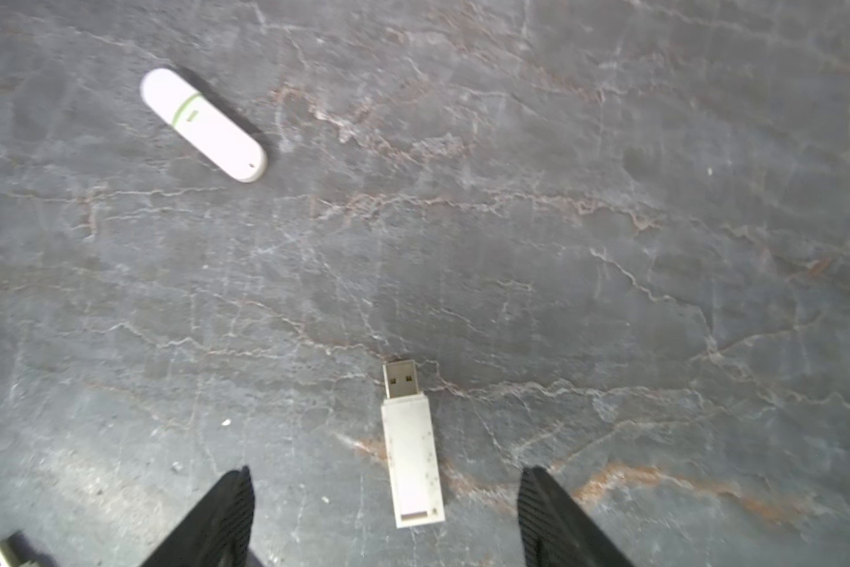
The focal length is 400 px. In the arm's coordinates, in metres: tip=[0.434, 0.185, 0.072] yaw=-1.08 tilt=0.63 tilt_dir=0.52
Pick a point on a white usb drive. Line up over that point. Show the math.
White usb drive: at (412, 443)
Where the gripper would land: (392, 433)
Gap right in the picture: about 0.008 m
Gap up in the picture: about -0.003 m
Picture right, in the arm's axes = (cos(yaw), sin(yaw)) = (cos(-1.08), sin(-1.08)) = (0.471, -0.882)
Picture up, in the arm's axes = (-sin(yaw), cos(yaw)) = (0.882, 0.471)
Move = gap right * picture right + gap up * picture up = 0.008 * (0.471, -0.882) + (-0.003) * (0.882, 0.471) = (0.001, -0.008) m
New position = tip + move = (0.434, 0.185) + (0.001, -0.008) = (0.435, 0.177) m
Length of the move = sqrt(0.001^2 + (-0.008)^2) = 0.008 m
Already lined up (within 0.02 m)? 0.008 < 0.02, so yes
